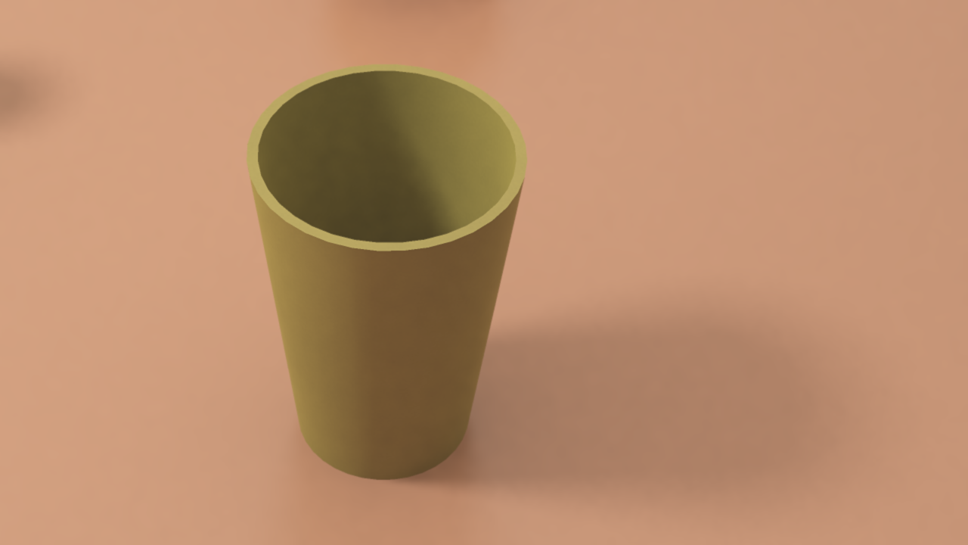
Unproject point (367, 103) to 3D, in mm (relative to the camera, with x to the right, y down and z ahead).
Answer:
(-34, -49, 546)

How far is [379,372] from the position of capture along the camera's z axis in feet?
1.738

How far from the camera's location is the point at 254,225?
0.649 m

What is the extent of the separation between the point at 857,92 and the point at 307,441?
0.874 ft

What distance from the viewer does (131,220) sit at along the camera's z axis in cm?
64.8

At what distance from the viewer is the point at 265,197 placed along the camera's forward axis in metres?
0.500

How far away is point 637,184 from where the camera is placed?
673 mm

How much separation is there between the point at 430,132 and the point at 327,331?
70 millimetres

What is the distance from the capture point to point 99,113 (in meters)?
0.686

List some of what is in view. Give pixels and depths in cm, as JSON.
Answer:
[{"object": "cup", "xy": [385, 303], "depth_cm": 50.5}]

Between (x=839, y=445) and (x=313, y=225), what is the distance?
7.04 inches

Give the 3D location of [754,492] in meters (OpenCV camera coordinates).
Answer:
(0.083, 0.067, 0.577)

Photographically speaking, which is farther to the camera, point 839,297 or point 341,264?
point 839,297

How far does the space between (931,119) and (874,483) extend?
0.592ft

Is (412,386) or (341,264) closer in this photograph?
(341,264)

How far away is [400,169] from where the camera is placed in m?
0.561

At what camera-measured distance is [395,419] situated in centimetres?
54.8
